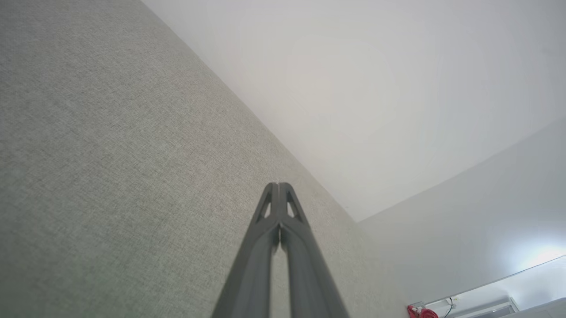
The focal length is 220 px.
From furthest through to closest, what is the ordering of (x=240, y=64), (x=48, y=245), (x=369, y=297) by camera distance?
(x=240, y=64) → (x=369, y=297) → (x=48, y=245)

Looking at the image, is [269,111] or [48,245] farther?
[269,111]

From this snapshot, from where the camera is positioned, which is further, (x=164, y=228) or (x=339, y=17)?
(x=339, y=17)

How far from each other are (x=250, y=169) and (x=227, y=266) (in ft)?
0.433

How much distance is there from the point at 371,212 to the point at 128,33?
0.846 metres

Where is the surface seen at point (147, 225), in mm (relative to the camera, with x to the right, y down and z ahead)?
(-105, 59, 163)

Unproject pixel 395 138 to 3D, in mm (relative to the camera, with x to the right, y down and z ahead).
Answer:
(333, -33, 633)

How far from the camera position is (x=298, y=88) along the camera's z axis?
0.575 metres

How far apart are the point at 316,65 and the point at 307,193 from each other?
0.330 meters

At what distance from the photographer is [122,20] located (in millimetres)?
289

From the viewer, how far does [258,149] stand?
35.4 centimetres

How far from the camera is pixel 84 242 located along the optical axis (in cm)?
13.1

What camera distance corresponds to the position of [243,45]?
20.75 inches

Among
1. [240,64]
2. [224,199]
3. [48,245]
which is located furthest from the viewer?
[240,64]

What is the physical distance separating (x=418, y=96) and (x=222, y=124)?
0.521 meters

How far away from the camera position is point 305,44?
1.706 ft

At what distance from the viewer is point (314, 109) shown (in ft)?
1.979

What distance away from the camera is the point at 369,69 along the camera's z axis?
53.7 cm

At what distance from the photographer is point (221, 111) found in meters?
0.337

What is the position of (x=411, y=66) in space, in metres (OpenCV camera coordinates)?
(0.315, -0.204, 0.523)

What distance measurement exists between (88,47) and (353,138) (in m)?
0.602

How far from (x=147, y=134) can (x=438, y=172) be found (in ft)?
2.642
